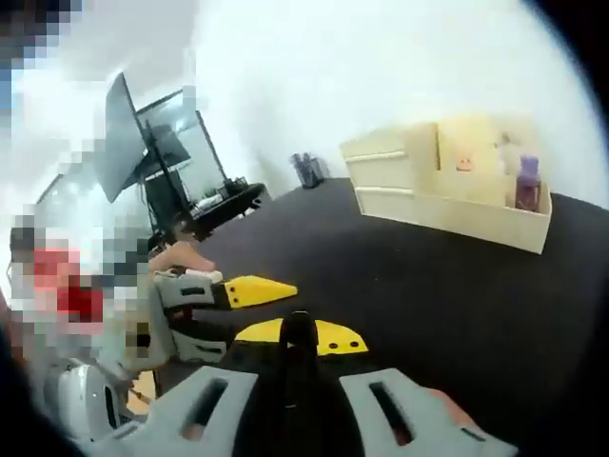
<question>Which is nearest the camera out of the spot at column 180, row 133 and the spot at column 244, row 152?</question>
<answer>the spot at column 244, row 152</answer>
<question>What distance is the spot at column 230, row 173 from the camera at? Round it.</question>
<answer>about 2.2 metres</answer>
<question>What distance is there between the spot at column 244, row 152 and the spot at column 230, row 173? Round it.</question>
<answer>about 0.8 metres</answer>
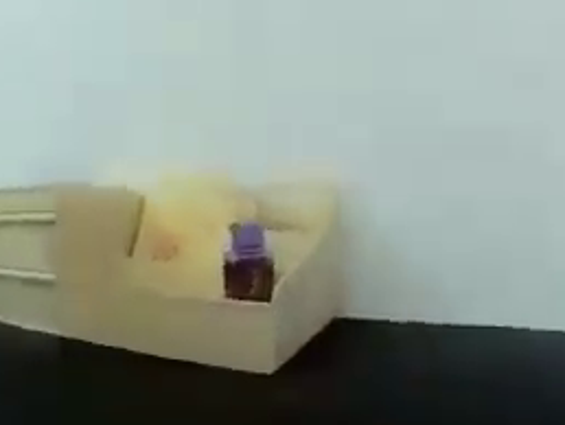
<question>Which is nearest the camera out of the spot at column 283, row 423 and the spot at column 428, row 388?</question>
<answer>the spot at column 283, row 423</answer>
<question>What distance is the spot at column 241, row 211 from the camera at? Round it.</question>
<answer>about 0.5 metres</answer>
<question>What distance is there between the spot at column 417, row 224 and the spot at column 421, row 303? Round it.</question>
<answer>about 0.1 metres</answer>
